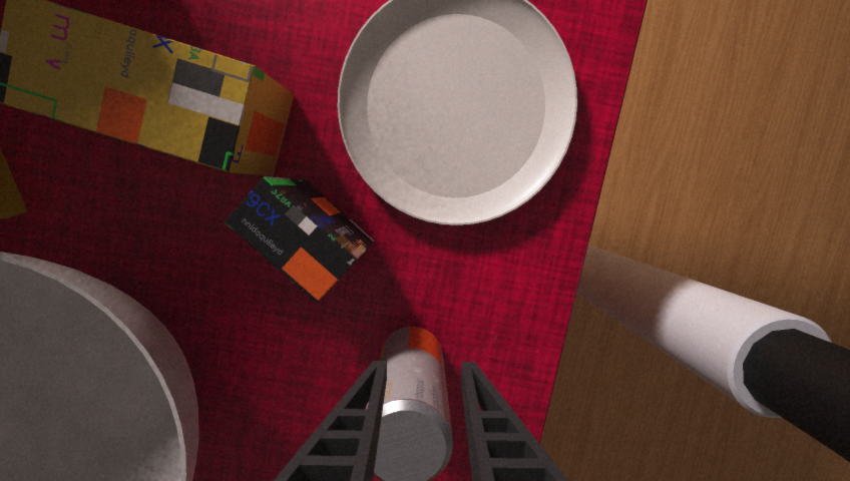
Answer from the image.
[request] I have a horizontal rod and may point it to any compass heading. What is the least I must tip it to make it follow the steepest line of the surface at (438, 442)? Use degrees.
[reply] 0
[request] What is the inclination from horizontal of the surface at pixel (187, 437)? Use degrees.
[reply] 80
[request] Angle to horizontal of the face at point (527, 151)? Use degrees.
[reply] 2
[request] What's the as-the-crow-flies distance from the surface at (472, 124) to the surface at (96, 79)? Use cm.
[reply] 25
